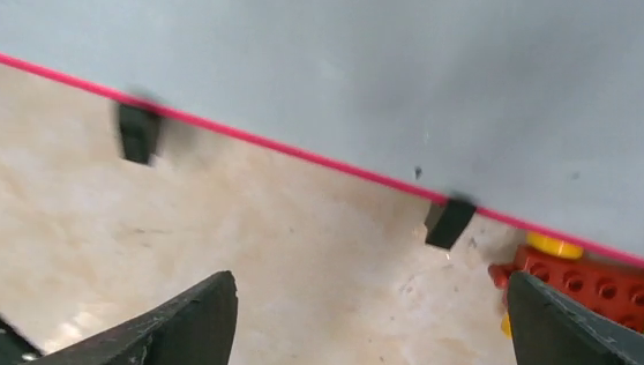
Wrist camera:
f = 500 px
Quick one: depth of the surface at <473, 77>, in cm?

16.1 cm

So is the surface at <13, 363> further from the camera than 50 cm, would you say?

no

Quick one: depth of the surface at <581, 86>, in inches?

5.8 in

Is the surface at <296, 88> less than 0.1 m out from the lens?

no

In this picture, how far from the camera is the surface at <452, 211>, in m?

0.211 m

